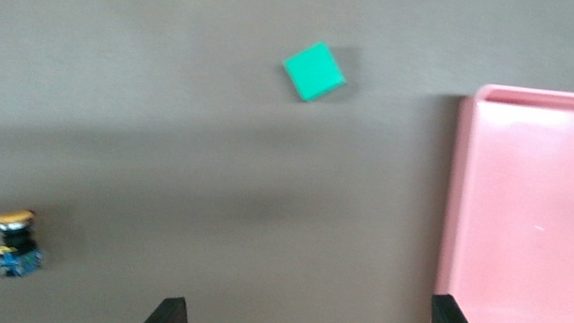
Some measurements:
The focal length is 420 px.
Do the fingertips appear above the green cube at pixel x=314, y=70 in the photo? No.
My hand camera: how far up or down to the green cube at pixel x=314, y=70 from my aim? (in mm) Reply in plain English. Roughly 112 millimeters up.
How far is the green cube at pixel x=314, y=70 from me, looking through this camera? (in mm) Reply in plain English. It's 442 millimeters away.
